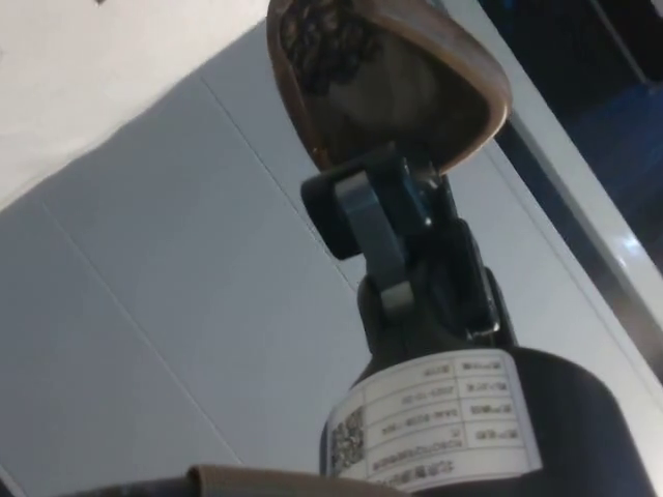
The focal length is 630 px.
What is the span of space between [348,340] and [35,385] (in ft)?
2.268

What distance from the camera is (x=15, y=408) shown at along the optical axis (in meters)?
1.387

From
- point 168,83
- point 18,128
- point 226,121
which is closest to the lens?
point 18,128

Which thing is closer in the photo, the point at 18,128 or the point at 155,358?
the point at 18,128

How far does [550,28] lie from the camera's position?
2.871 meters

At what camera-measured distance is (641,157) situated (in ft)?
9.833

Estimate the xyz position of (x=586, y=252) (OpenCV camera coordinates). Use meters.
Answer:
(0.778, -0.023, 1.945)

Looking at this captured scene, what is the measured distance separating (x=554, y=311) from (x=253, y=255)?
67.7 centimetres

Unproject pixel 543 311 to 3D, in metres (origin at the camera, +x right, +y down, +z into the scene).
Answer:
(0.464, 0.114, 1.397)

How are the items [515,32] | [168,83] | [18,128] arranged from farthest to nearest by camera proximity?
[515,32], [168,83], [18,128]

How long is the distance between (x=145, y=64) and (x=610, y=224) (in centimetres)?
163.3

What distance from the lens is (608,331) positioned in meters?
1.419

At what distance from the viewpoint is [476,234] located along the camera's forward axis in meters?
1.348

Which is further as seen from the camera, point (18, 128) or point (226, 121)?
point (226, 121)

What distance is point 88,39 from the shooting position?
0.456m

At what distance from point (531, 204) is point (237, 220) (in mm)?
629

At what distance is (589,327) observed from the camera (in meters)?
1.413

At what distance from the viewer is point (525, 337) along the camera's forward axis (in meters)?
1.408

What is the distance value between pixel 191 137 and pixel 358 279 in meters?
0.474

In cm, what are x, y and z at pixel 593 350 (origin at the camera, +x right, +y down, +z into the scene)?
(58.3, 20.4, 142.5)

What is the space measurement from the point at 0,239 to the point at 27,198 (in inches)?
4.18

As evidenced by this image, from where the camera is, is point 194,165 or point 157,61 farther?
point 194,165

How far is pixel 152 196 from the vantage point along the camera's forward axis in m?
1.341
